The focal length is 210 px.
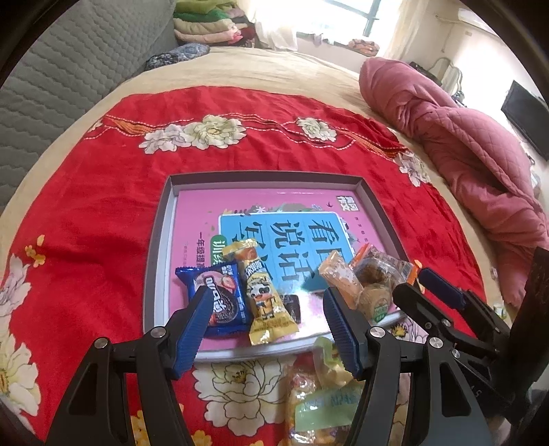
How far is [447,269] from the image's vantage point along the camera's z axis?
0.924 feet

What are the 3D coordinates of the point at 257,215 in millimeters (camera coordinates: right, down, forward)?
(-17, -26, 273)

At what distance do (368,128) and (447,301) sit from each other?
447 millimetres

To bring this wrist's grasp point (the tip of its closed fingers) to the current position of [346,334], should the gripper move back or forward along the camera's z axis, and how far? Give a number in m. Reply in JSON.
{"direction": "back", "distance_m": 0.051}

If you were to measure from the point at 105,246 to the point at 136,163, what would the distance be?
16.5 centimetres

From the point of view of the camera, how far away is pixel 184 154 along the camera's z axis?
321 millimetres

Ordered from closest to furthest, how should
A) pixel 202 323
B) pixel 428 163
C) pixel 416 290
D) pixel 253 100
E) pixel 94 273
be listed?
pixel 202 323 < pixel 416 290 < pixel 94 273 < pixel 253 100 < pixel 428 163

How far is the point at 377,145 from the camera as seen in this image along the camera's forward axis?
0.438 meters

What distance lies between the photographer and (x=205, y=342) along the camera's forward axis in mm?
175

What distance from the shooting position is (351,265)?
246 millimetres

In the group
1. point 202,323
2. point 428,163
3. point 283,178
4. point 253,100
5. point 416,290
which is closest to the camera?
point 202,323

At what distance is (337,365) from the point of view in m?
0.140

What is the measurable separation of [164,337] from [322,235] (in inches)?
9.16

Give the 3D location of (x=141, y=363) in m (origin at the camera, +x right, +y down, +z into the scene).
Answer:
(-0.046, 0.045, 0.054)

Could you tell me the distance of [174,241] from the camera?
231 millimetres

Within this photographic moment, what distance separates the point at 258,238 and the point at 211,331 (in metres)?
0.121

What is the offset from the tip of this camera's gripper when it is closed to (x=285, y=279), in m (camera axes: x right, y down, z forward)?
(0.016, 0.013, 0.096)

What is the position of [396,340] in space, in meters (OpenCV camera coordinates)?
(0.050, 0.042, 0.066)

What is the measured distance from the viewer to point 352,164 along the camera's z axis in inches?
14.77

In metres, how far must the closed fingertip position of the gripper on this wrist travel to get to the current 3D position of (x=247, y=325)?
0.069

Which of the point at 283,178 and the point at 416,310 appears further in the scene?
the point at 283,178

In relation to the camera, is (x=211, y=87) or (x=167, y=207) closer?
(x=167, y=207)

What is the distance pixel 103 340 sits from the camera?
60 mm

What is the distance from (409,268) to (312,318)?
0.448 ft

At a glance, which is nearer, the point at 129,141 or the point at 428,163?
the point at 129,141

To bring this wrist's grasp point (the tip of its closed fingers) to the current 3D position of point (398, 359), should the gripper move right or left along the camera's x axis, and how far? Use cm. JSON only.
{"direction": "right", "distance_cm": 4.7}

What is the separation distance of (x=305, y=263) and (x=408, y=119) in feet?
2.249
